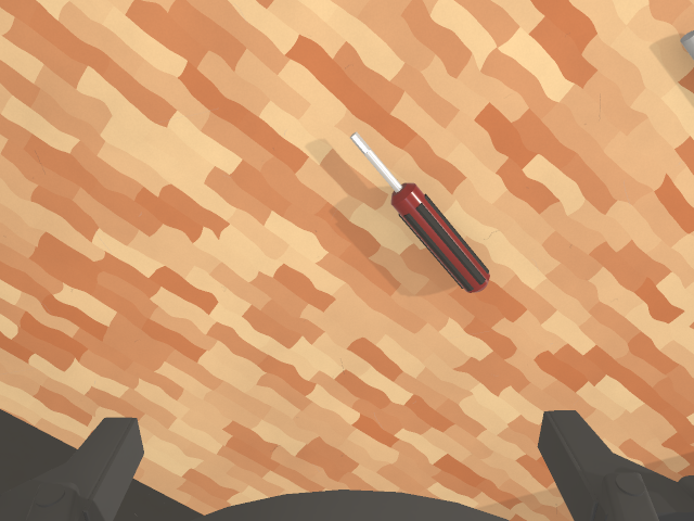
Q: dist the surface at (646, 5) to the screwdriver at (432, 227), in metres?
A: Approximately 0.129 m.
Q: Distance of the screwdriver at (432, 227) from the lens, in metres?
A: Approximately 0.241 m.
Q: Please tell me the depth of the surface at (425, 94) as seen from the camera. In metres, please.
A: Approximately 0.231 m.
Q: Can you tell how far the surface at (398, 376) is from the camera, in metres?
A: Approximately 0.297 m.
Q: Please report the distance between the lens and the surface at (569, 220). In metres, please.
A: Approximately 0.257 m.
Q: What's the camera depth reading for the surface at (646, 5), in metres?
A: Approximately 0.216 m.
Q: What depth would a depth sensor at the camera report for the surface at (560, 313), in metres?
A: Approximately 0.279 m.
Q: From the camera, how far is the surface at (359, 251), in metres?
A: Approximately 0.264 m.
